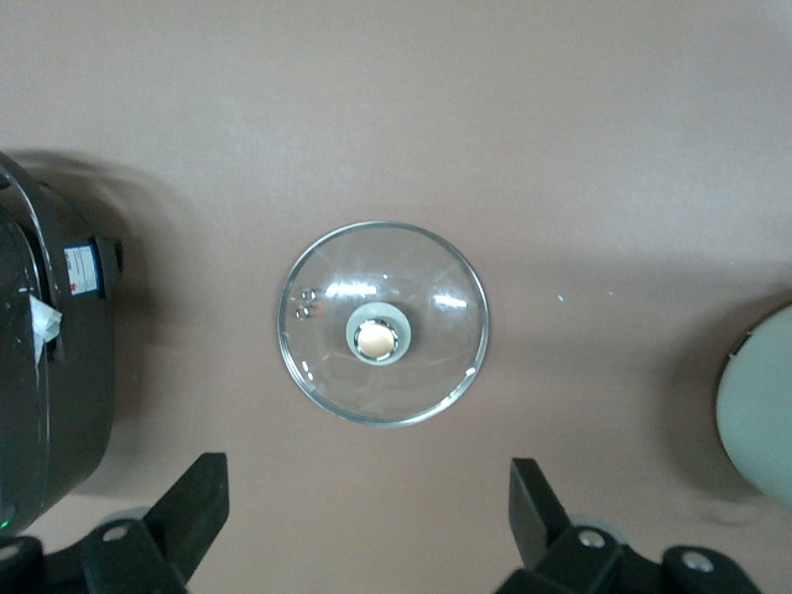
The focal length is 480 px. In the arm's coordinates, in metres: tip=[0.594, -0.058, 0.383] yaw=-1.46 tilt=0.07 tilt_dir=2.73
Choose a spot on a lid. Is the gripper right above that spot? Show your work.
Lid: at (384, 316)
Spot straight below the gripper: (402, 310)
Offset right in the picture ~ -0.019 m
Offset up in the picture ~ -0.004 m
Picture right, in the arm's axes = (cos(yaw), sin(yaw)) = (cos(-1.46), sin(-1.46)) = (0.111, -0.994)
Picture up, in the arm's axes = (-sin(yaw), cos(yaw)) = (0.994, 0.111)
Move = offset right * picture right + offset up * picture up = -0.019 * (0.111, -0.994) + (-0.004) * (0.994, 0.111) = (-0.006, 0.018) m
Goal = tip + move = (0.594, -0.058) + (-0.006, 0.018) = (0.588, -0.040) m
Length of the move = sqrt((-0.006)**2 + 0.018**2) = 0.019 m
Lined up (within 0.02 m)? 0.019 < 0.02, so yes
